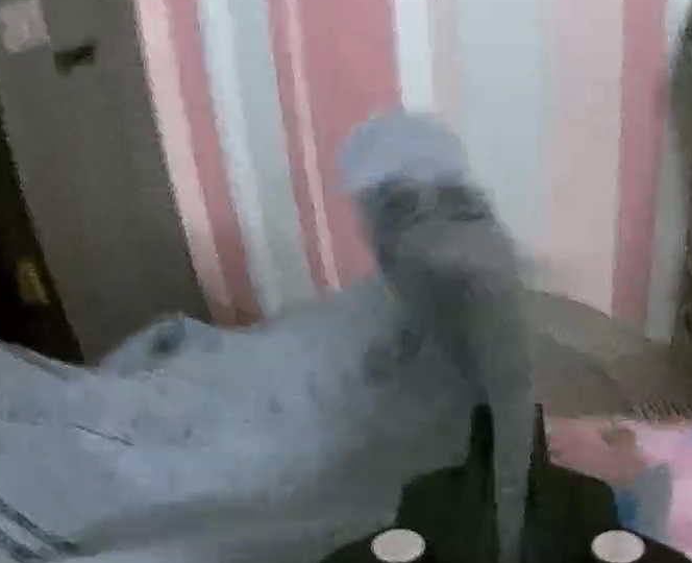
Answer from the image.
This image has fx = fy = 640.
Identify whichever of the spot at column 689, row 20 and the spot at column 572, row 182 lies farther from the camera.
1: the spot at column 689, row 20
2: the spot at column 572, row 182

2: the spot at column 572, row 182

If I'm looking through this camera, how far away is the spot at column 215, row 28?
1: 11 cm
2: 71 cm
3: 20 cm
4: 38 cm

2: 71 cm

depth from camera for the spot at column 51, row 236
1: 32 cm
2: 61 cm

2: 61 cm

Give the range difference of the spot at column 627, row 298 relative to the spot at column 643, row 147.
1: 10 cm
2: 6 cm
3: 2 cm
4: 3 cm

1: 10 cm

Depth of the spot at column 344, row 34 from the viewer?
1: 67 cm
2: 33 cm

1: 67 cm

